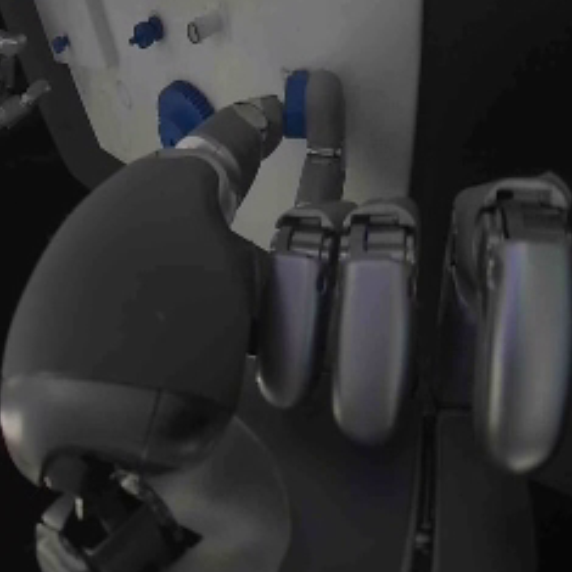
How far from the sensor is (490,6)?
0.071m

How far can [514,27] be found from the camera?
71mm

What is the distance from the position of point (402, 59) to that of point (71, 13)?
0.804ft

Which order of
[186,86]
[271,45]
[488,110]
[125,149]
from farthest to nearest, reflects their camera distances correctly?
1. [125,149]
2. [186,86]
3. [271,45]
4. [488,110]

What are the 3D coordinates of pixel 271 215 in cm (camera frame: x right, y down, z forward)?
(-0.9, -3.4, 19.8)

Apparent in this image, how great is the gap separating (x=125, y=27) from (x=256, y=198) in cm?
13.0

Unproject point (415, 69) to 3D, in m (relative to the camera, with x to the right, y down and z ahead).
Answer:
(0.044, -0.054, 0.094)

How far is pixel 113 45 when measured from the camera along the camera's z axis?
19.0cm

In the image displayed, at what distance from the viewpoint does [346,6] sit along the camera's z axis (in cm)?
9.2

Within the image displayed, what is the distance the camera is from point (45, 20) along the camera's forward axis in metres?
0.218

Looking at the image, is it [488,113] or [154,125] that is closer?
[488,113]

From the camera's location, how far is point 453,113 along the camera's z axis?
0.325ft

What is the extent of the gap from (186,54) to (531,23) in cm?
16.3

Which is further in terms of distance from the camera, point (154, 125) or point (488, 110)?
point (154, 125)

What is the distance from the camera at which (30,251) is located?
3.203 ft

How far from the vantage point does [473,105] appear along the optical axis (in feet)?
0.307

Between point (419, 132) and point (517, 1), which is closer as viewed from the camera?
point (517, 1)

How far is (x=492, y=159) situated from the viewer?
10.1 cm

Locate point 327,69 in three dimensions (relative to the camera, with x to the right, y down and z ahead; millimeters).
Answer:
(17, -65, 113)

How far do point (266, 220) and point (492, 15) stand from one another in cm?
15.3

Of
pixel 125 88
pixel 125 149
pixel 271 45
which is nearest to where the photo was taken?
pixel 271 45

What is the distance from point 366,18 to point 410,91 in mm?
25

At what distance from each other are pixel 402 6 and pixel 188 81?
0.131 meters
